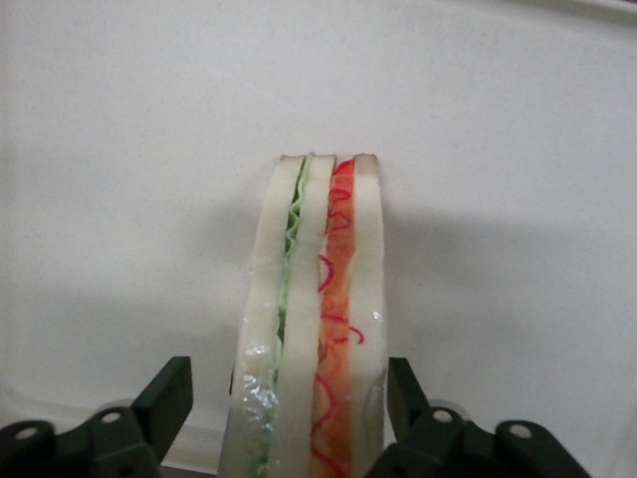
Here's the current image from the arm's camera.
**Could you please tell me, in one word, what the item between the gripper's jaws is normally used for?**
Eating

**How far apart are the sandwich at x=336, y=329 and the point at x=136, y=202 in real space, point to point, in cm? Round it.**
12

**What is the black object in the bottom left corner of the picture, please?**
A gripper jaw

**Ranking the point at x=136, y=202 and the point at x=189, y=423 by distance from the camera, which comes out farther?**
point at x=189, y=423

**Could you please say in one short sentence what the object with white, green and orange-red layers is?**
It is a sandwich in clear wrapping.

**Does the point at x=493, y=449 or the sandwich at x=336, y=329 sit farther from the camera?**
sandwich at x=336, y=329

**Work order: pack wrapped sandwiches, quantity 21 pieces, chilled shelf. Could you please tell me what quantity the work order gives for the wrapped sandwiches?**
21 pieces

